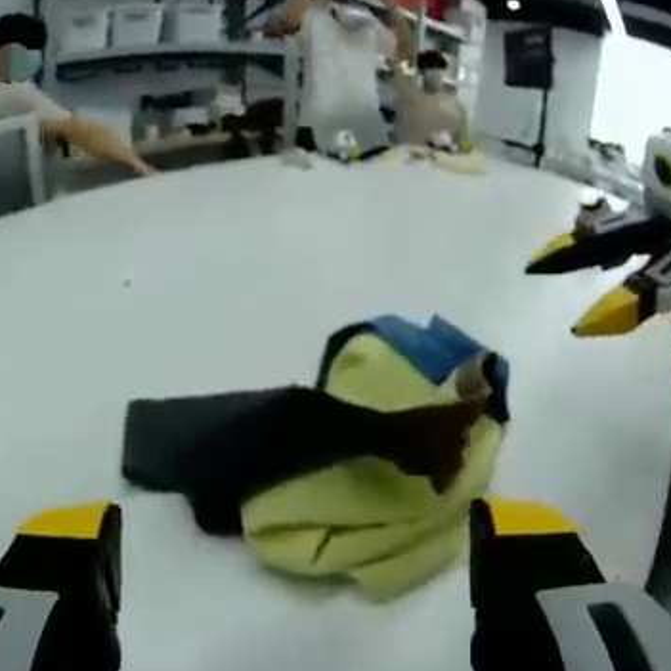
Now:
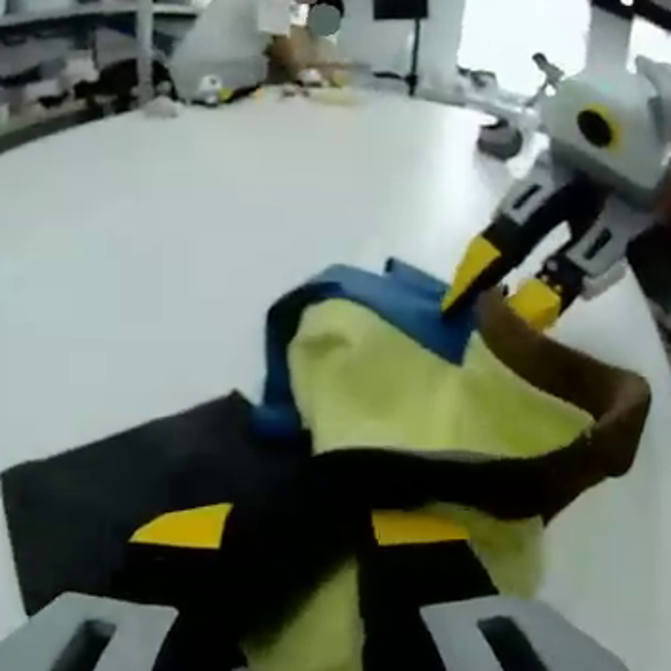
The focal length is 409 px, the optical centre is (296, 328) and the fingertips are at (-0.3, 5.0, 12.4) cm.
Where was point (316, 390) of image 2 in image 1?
[340, 387]
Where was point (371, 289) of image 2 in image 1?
[405, 334]
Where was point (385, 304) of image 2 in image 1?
[406, 344]
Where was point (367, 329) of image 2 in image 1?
[381, 355]
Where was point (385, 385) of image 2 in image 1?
[385, 393]
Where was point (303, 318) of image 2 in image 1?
[346, 343]
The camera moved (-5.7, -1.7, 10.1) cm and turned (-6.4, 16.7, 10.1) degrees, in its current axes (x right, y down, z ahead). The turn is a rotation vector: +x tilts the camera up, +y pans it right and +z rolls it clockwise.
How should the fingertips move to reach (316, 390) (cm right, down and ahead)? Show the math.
Same point in image 1: (340, 387)
Lens distortion: small
With the camera's turn undone = (340, 387) rotated by (6.4, -16.7, -10.1) degrees = (226, 343)
Shift in x = 226 - 316 = -90 px
Pixels from centre = 226 - 296 = -70 px
Depth = (focal length * move right - pixels from centre * move ahead) / shift = (409 * (-5.7) - (-70) * 10.1) / (-90) = (-2331.3 - (-707)) / (-90) = -1624.3 / (-90) = 18.0 cm
Right of the camera = (x - centre x) * depth / focal length = (316 - 296) * 18.0 / 409 = 0.9 cm
Down from the camera = (y - centre y) * depth / focal length = (390 - 328) * 18.0 / 409 = 2.7 cm
From the fingertips = (right, down, depth) - fingertips = (0.9, 2.7, 18.0) - (-0.3, 5.0, 12.4) = (1.2, -2.3, 5.6) cm
Is that point where the fingertips would close? no
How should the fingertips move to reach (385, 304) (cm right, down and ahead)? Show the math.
Same point in image 1: (406, 344)
Lens distortion: small
With the camera's turn undone = (406, 344) rotated by (6.4, -16.7, -10.1) degrees = (282, 290)
Shift in x = 282 - 385 = -103 px
Pixels from centre = 282 - 296 = -14 px
Depth = (focal length * move right - pixels from centre * move ahead) / shift = (409 * (-5.7) - (-14) * 10.1) / (-103) = (-2331.3 - (-141.4)) / (-103) = -2189.9 / (-103) = 21.3 cm
Right of the camera = (x - centre x) * depth / focal length = (385 - 296) * 21.3 / 409 = 4.6 cm
Down from the camera = (y - centre y) * depth / focal length = (304 - 328) * 21.3 / 409 = -1.2 cm
From the fingertips = (right, down, depth) - fingertips = (4.6, -1.2, 21.3) - (-0.3, 5.0, 12.4) = (4.9, -6.2, 8.9) cm
Is that point where the fingertips would close? no
